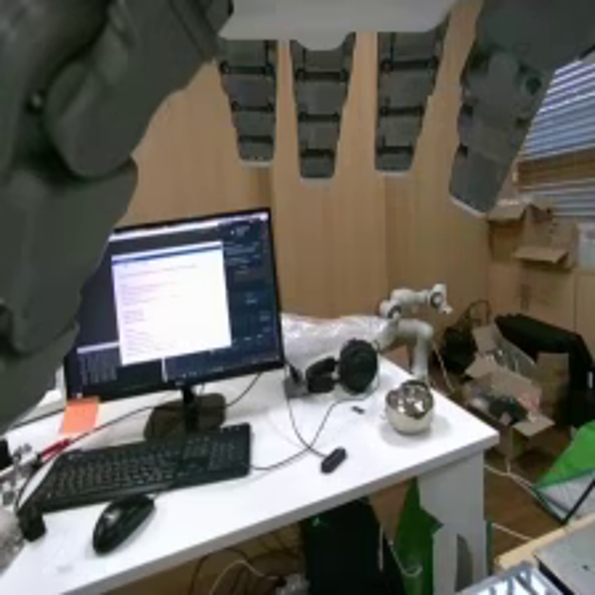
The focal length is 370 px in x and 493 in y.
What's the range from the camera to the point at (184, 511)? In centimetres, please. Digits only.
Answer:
67.3
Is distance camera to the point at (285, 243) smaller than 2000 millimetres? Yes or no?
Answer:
No
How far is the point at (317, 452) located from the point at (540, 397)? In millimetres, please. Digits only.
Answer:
1830
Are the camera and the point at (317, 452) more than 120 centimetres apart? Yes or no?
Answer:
No
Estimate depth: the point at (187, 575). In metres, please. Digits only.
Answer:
1.549
